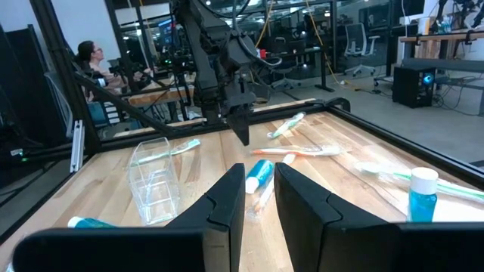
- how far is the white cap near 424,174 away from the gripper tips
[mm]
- About 226 millimeters
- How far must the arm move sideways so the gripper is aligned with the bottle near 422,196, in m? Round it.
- 0.17 meters to the right
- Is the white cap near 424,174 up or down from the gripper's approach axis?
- Down
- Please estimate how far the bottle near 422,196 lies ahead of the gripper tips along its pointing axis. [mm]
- About 115 millimeters
